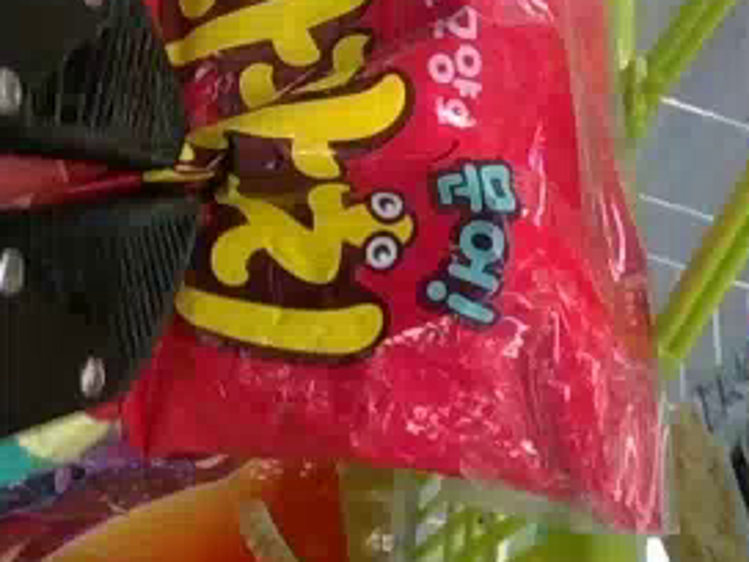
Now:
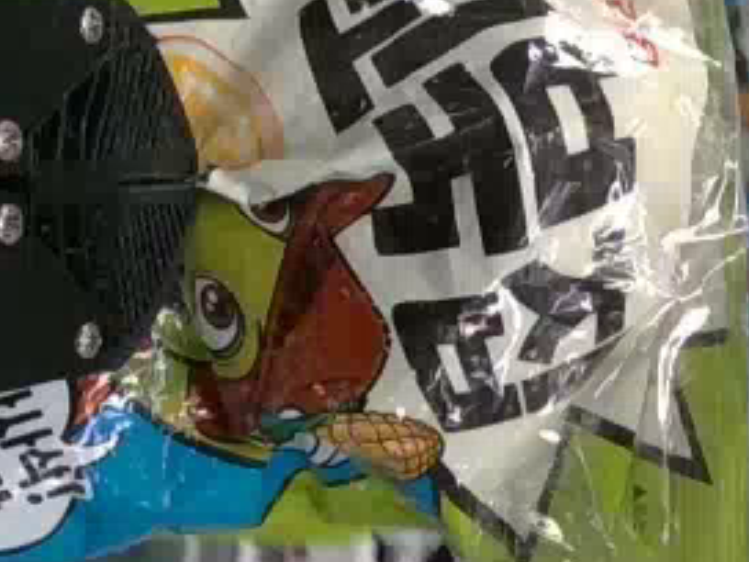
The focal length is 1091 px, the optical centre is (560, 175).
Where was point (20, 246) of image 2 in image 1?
on the gripper
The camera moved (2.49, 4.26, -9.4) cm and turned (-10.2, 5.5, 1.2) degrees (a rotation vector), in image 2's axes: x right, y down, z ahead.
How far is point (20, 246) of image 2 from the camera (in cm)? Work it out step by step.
In image 1: it moves with the camera, so can't triangulate
Depth by eye ≈ 13.1 cm
